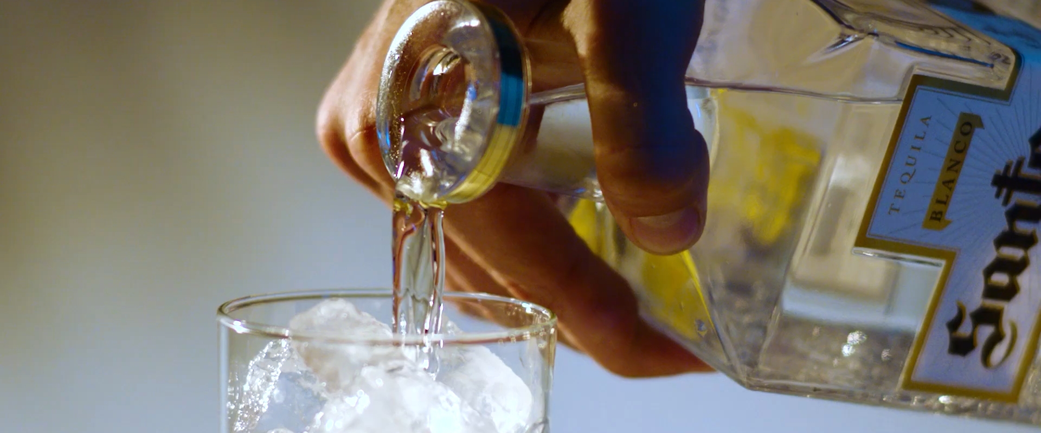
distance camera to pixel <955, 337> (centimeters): 42.0
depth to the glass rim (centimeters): 32.6
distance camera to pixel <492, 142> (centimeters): 34.4
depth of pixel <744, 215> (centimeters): 41.0
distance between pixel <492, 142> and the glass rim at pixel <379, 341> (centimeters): 5.5
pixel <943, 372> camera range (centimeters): 42.5
